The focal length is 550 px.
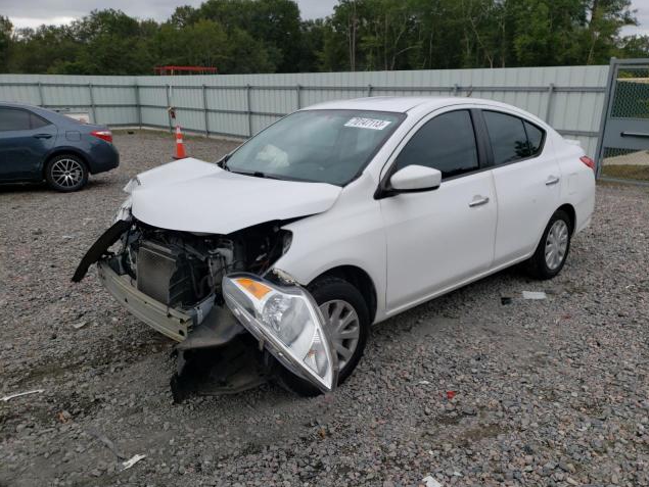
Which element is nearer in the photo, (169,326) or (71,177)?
(169,326)

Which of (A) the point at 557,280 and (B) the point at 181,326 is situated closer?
(B) the point at 181,326

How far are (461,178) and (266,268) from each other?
183 cm

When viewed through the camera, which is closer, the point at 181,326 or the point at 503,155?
the point at 181,326

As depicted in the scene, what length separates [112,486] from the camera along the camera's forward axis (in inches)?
105

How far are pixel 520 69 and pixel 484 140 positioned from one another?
8880mm

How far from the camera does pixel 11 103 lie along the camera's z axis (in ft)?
30.7

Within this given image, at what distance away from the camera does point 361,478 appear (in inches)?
107

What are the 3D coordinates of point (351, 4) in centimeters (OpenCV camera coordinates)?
(365, -3287, 7509)

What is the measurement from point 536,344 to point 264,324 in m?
2.41

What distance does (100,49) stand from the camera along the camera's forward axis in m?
65.9

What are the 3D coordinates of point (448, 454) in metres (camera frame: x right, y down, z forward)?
(0.65, 1.12, 2.89)

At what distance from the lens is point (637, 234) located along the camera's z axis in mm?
7270

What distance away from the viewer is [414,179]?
3.47 m

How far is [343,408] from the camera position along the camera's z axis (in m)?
3.30

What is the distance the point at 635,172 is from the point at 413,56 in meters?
62.9

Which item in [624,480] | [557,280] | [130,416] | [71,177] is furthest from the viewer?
[71,177]

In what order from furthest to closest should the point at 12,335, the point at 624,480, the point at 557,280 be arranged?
the point at 557,280 > the point at 12,335 > the point at 624,480

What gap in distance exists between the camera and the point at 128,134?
22246 millimetres

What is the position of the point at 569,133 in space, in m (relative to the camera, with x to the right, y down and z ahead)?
(5.20, -2.34, 11.57)

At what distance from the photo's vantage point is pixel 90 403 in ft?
11.1

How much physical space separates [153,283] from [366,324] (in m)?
1.35

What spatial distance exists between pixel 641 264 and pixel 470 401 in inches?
147
